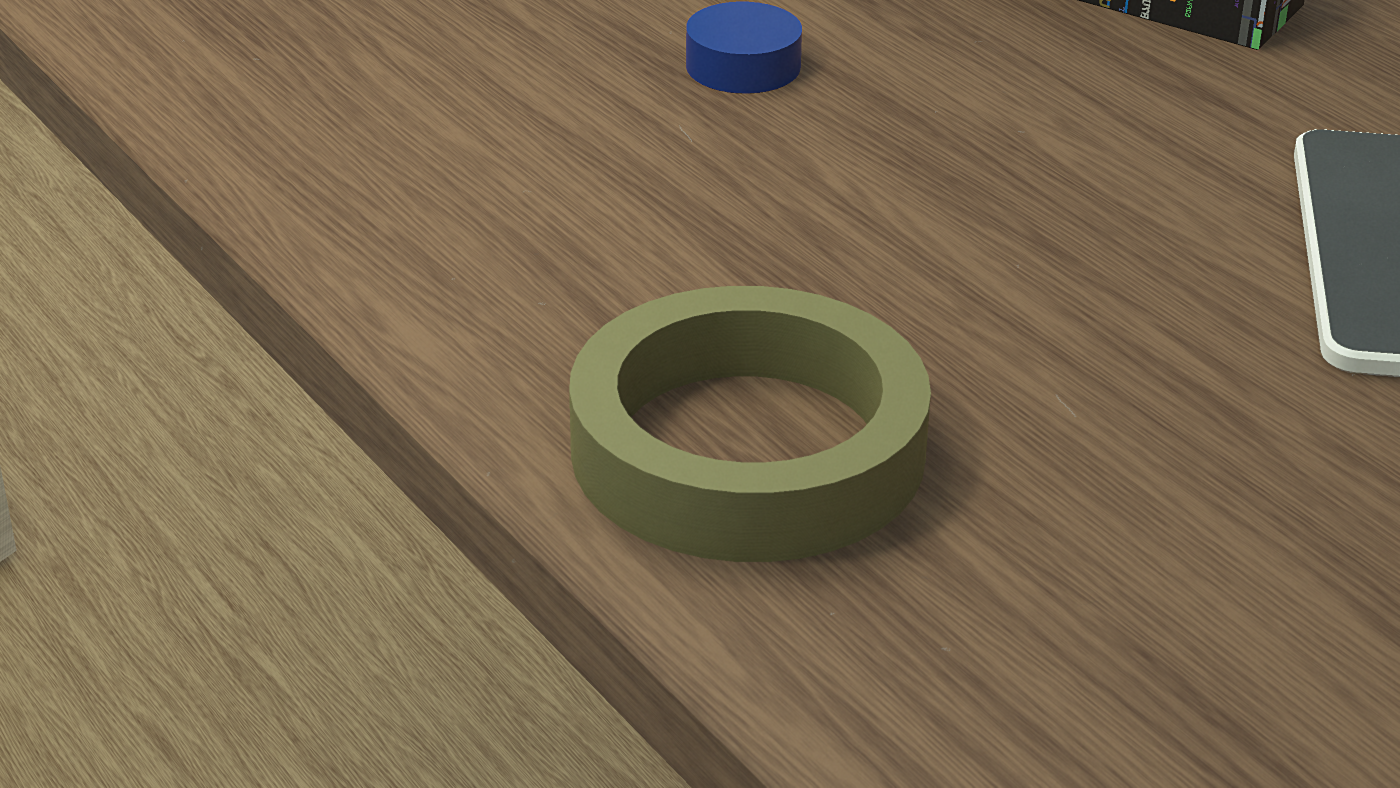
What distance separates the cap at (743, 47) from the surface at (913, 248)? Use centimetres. 12.5 cm
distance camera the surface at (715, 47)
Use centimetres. 89.0 cm
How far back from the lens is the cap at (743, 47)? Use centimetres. 89.0 cm
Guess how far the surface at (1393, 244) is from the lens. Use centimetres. 79.9 cm
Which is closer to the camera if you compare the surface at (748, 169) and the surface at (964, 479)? the surface at (964, 479)
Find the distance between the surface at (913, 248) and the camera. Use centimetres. 80.9 cm
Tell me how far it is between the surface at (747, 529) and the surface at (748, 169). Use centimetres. 21.5 cm
